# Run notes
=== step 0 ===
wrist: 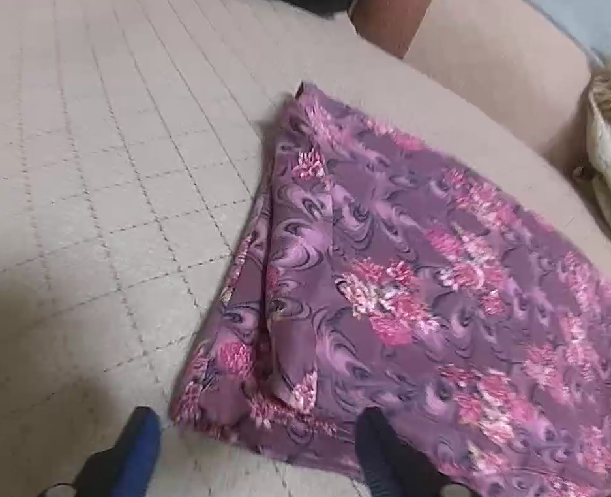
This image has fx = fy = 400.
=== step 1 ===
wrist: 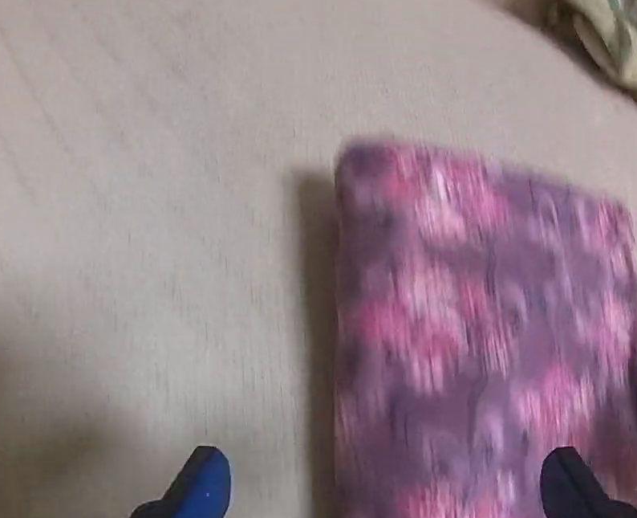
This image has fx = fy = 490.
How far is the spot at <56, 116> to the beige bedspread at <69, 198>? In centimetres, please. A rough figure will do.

About 7 cm.

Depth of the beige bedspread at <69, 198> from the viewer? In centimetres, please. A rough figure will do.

It's about 25 cm away.

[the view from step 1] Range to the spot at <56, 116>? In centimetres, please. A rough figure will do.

Close to 28 cm.

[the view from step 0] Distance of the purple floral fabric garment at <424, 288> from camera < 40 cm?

Yes

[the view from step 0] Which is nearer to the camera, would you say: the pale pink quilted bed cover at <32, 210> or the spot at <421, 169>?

The pale pink quilted bed cover at <32, 210> is closer.

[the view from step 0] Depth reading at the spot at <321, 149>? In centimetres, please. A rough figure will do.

About 28 cm.

